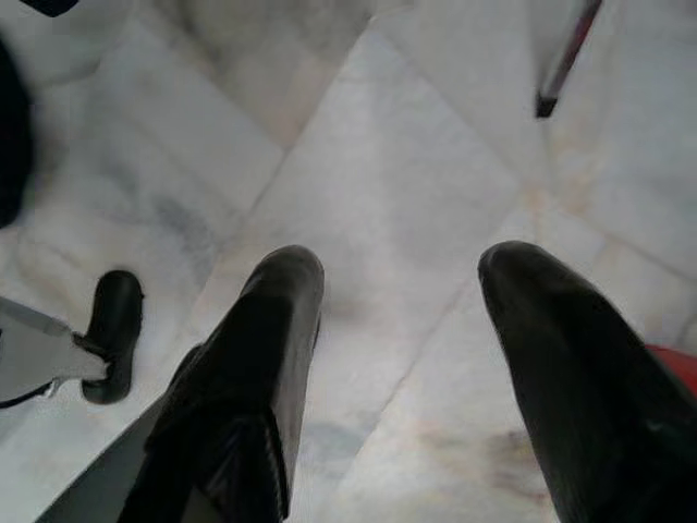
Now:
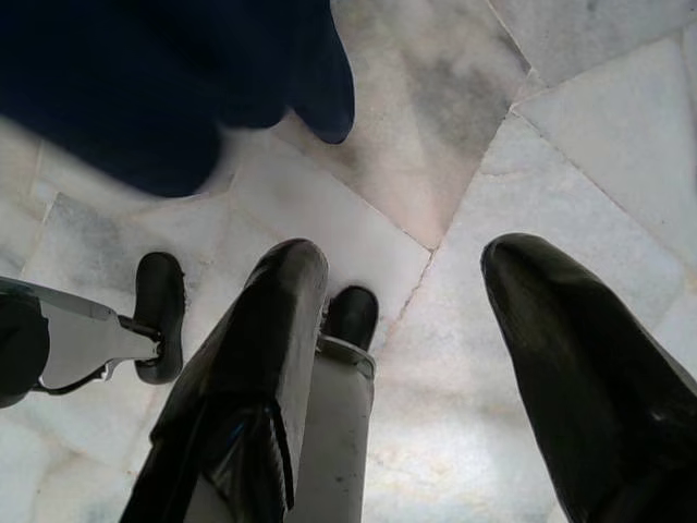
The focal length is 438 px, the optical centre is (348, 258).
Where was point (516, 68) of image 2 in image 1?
out of view
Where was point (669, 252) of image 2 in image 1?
[509, 168]
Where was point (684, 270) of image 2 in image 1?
[522, 187]
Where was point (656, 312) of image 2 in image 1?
[494, 225]
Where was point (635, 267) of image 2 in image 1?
[477, 180]
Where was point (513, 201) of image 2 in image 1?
[367, 108]
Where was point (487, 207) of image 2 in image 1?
[342, 112]
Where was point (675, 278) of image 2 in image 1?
[514, 193]
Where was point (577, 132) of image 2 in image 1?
[430, 47]
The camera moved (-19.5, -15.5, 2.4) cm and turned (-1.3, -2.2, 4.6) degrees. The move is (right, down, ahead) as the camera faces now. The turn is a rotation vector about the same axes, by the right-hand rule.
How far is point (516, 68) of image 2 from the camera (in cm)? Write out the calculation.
In image 1: out of view, so can't triangulate
Estimated depth ~ 58.7 cm
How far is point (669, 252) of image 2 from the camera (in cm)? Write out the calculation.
In image 1: (509, 168)
Lens distortion: small
Without the rotation = (509, 168) rotated by (1.3, 2.2, -4.6) degrees = (521, 143)
Parallax in x = 521 - 669 = -148 px
Pixels from centre = 521 - 348 = 173 px
Depth = (focal length * move right - pixels from centre * move ahead) / parallax = (438 * (-19.5) - 173 * 2.4) / (-148) = (-8541 - 415.2) / (-148) = -8956.2 / (-148) = 60.5 cm
